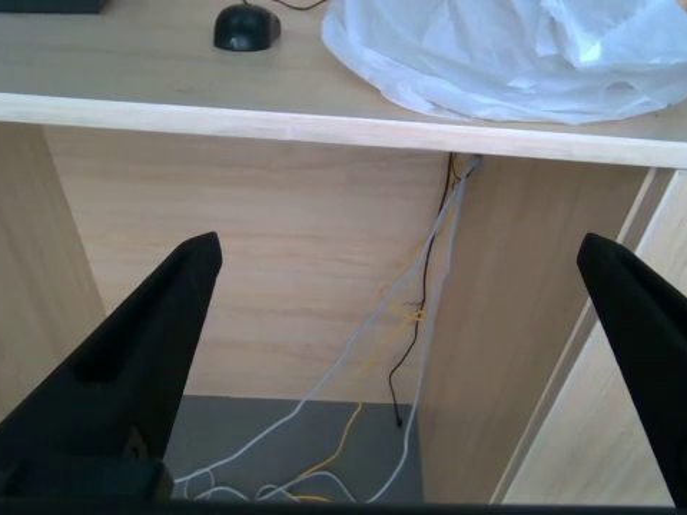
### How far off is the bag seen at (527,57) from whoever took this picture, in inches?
Approximately 10.0 in

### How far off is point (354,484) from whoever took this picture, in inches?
Approximately 41.6 in

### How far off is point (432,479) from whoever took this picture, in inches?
Approximately 37.2 in

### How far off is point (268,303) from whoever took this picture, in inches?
Approximately 40.3 in

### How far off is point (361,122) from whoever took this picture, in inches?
Approximately 10.8 in

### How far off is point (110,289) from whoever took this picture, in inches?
Approximately 40.1 in

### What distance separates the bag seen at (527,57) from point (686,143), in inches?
Approximately 4.9 in

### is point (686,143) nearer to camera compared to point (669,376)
Nope

